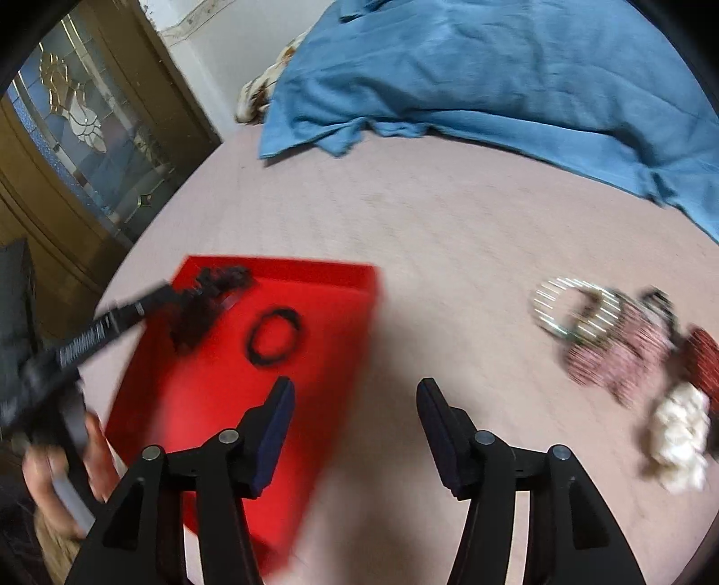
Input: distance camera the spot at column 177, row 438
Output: 7.8 inches.
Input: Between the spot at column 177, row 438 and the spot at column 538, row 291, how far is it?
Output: 13.6 inches.
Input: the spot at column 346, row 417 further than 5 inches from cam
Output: Yes.
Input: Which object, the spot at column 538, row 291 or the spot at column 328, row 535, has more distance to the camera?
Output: The spot at column 538, row 291.
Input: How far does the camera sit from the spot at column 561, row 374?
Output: 6.1 inches.
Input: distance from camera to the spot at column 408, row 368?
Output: 7.5 inches.
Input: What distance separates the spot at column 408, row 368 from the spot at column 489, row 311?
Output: 3.0 inches.
